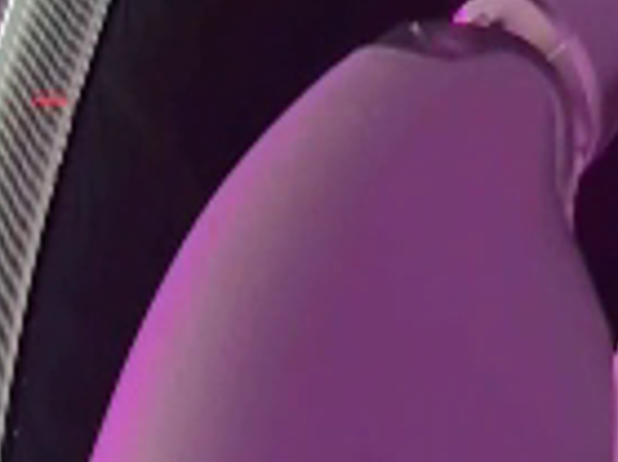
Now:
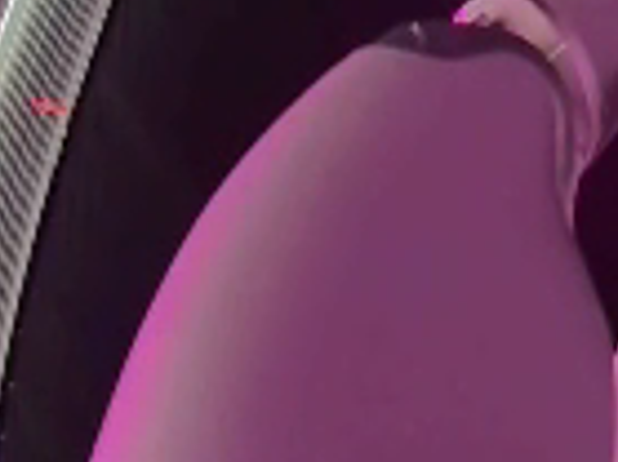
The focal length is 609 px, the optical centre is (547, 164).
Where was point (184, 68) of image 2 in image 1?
[186, 56]
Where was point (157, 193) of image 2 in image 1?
[163, 181]
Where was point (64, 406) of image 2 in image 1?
[75, 399]
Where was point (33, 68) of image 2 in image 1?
[35, 65]
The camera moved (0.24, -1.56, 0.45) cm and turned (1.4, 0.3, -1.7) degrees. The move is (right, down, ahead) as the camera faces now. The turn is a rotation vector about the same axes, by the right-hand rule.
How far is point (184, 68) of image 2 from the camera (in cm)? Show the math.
Same point in image 1: (186, 56)
Lens distortion: too large to triangulate
Depth ≈ 110.2 cm
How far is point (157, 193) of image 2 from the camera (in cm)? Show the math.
Same point in image 1: (163, 181)
Lens distortion: too large to triangulate
Depth ≈ 104.9 cm
